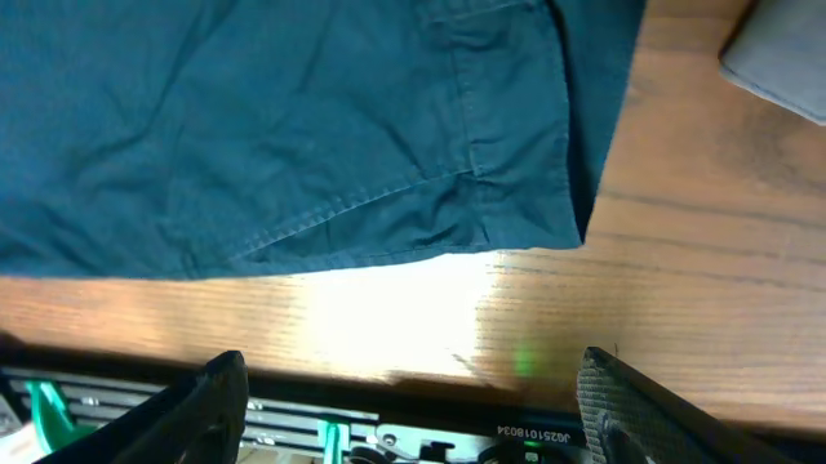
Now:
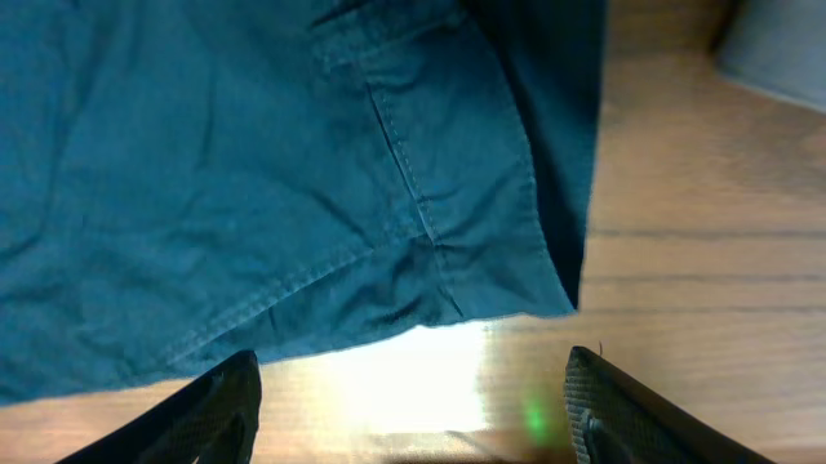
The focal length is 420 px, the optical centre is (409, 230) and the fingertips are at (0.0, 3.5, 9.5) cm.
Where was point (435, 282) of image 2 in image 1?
[472, 212]
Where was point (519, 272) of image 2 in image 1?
[543, 208]
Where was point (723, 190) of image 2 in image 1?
[712, 172]
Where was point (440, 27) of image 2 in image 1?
[521, 4]
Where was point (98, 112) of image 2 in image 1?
[225, 36]
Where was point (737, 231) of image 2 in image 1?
[718, 208]
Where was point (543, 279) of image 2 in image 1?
[562, 215]
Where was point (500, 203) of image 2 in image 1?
[537, 150]
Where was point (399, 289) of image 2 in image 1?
[440, 216]
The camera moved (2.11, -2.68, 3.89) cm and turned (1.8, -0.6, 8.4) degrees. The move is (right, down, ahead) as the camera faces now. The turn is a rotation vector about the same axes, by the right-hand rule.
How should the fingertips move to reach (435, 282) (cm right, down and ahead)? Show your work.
Same point in image 1: (472, 212)
Lens distortion: small
With the camera's turn undone = (472, 212) rotated by (-1.8, 0.6, -8.4) degrees = (474, 216)
Parallax in y = 216 - 282 = -66 px
Pixels from centre = 216 - 230 = -14 px
Depth = (focal length · move down - pixels from centre · move ahead) / parallax = (420 · (-2.68) - (-14) · 3.89) / (-66) = (-1125.6 - (-54.46)) / (-66) = -1071.14 / (-66) = 16.2 cm
Right of the camera = (x - centre x) · depth / focal length = (435 - 409) · 16.2 / 420 = 1.0 cm
Down from the camera = (y - centre y) · depth / focal length = (282 - 230) · 16.2 / 420 = 2.0 cm
Offset = (right, down, depth) - fingertips = (1.0, 2.0, 16.2) - (0.0, 3.5, 9.5) = (1.0, -1.5, 6.7) cm
Between the fingers? no
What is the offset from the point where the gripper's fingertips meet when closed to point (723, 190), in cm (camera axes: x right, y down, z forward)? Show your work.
Same point in image 1: (712, 172)
Lens distortion: small
With the camera's turn undone = (712, 172) rotated by (-1.8, 0.6, -8.4) degrees = (706, 141)
Parallax in y = 141 - 190 = -49 px
Pixels from centre = 141 - 230 = -89 px
Depth = (focal length · move down - pixels from centre · move ahead) / parallax = (420 · (-2.68) - (-89) · 3.89) / (-49) = (-1125.6 - (-346.21)) / (-49) = -779.39 / (-49) = 15.9 cm
Right of the camera ≈ 12.0 cm
Down from the camera ≈ -1.6 cm
Offset = (right, down, depth) - fingertips = (12.0, -1.6, 15.9) - (0.0, 3.5, 9.5) = (12.0, -5.1, 6.4) cm
Between the fingers? no
